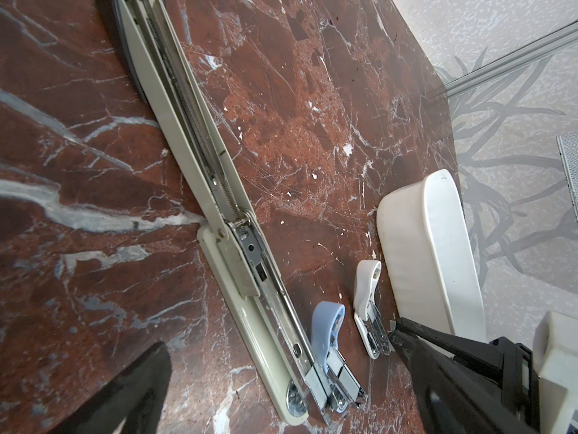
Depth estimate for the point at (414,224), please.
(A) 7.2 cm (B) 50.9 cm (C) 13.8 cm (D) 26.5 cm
D

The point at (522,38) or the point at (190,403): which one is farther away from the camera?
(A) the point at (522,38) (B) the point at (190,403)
A

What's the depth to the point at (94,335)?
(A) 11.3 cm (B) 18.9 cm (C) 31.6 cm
A

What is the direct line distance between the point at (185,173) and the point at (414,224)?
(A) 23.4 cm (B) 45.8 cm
A

